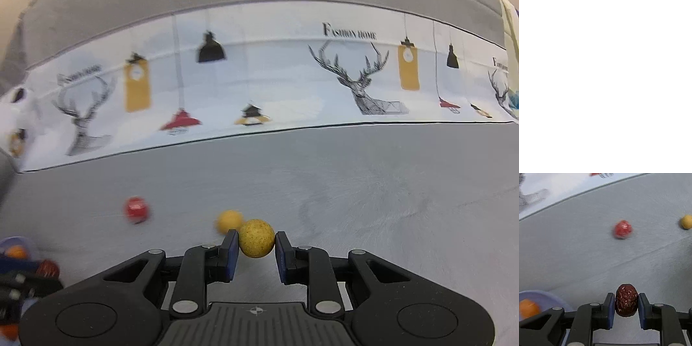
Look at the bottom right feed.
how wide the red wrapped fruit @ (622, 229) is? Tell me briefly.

I'd put it at 3.4 cm.

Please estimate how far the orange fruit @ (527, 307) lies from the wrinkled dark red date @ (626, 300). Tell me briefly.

It comes to 17.6 cm.

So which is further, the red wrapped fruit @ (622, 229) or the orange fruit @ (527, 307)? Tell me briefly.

The red wrapped fruit is further.

